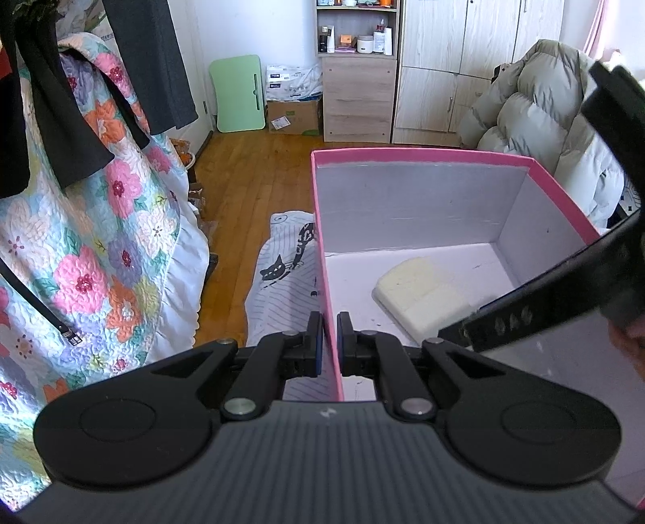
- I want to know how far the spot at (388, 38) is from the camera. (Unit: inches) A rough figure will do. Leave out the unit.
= 57
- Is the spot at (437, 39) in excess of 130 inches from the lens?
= no
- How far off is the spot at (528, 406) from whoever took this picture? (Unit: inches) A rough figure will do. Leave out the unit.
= 2
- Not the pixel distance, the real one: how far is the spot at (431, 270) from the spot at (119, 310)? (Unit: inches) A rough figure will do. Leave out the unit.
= 28
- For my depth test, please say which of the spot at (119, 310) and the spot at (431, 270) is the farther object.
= spot at (119, 310)
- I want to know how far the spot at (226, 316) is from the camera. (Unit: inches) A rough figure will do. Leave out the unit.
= 41
